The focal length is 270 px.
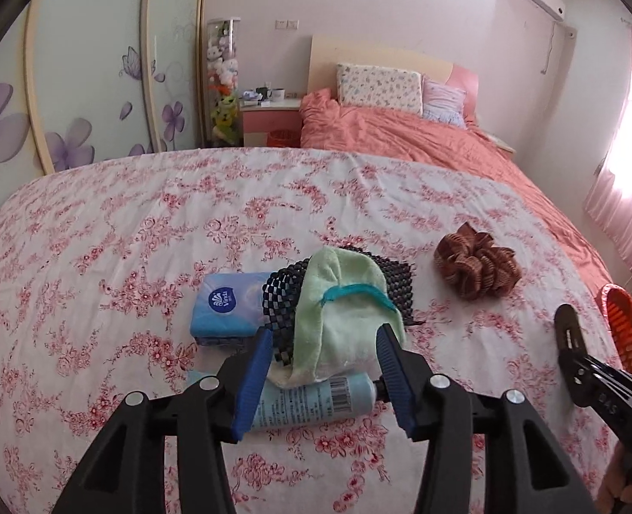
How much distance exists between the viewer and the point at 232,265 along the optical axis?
0.206 metres

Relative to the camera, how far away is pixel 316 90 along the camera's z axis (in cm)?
176.3

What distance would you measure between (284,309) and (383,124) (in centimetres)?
157.6

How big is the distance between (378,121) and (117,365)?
1687mm

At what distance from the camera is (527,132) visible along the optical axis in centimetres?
204.1

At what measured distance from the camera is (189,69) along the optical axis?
1.443 metres

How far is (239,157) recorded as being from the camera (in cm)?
35.3

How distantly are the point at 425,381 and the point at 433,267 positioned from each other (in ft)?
0.551

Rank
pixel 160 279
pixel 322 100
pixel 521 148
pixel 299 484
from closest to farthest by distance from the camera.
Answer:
pixel 299 484, pixel 160 279, pixel 322 100, pixel 521 148

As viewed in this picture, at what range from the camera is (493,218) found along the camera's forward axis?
11.91 inches

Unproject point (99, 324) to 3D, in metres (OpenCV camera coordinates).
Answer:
(-0.168, 0.050, 0.149)

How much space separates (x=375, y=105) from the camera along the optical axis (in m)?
1.664

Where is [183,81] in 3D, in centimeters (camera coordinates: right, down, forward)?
(-95.1, -125.6, 141.3)

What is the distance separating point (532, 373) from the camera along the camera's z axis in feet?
0.481

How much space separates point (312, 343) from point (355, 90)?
6.446ft

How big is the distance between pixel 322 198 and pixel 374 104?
177.2 cm

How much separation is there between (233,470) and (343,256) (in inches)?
5.36

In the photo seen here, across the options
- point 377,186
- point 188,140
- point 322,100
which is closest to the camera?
point 377,186

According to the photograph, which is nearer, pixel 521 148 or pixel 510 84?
pixel 510 84

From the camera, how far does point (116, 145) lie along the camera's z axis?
90.9 cm

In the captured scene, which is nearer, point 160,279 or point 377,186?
point 160,279

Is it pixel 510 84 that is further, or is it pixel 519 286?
pixel 510 84

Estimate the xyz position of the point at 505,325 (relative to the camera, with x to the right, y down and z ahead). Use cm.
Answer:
(16.3, 5.8, 18.1)
